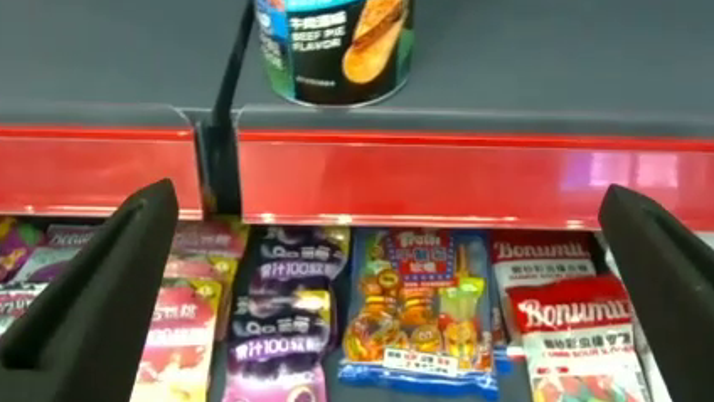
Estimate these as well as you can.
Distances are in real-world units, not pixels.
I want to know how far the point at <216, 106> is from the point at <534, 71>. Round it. 14 cm
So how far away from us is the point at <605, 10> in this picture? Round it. 28 cm
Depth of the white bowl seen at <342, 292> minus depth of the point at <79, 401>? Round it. White bowl not visible
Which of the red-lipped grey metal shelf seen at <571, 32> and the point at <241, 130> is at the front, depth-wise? The point at <241, 130>
